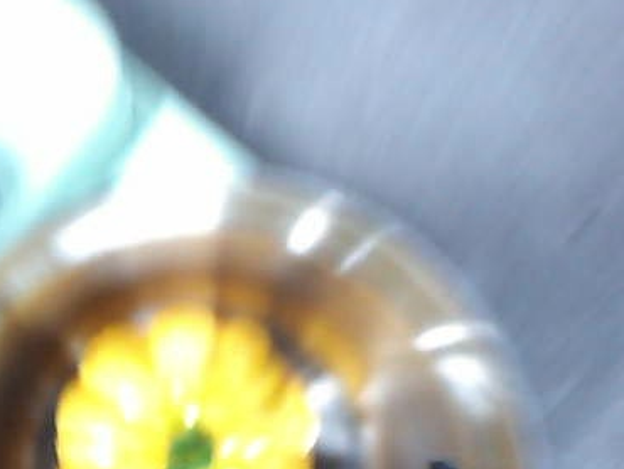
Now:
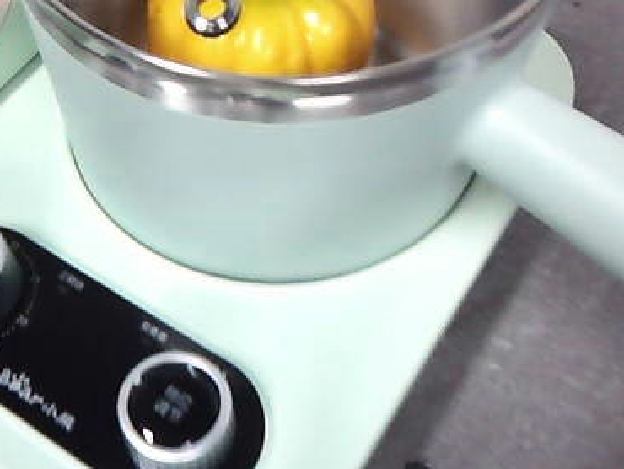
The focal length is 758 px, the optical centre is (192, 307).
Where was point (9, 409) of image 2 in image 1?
out of view
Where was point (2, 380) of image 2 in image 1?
out of view
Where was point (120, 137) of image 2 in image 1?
out of view
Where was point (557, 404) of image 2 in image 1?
out of view
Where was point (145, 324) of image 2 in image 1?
out of view
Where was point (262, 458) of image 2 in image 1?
out of view
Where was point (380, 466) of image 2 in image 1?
out of view
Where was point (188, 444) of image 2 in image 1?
out of view
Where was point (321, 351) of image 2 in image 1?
out of view
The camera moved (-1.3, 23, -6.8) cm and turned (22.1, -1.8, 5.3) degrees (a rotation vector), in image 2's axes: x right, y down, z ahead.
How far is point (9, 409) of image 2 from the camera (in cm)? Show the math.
Same point in image 1: out of view, so can't triangulate
Depth ~ 23.6 cm
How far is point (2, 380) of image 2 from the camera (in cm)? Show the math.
Same point in image 1: out of view, so can't triangulate
Depth ~ 24.1 cm
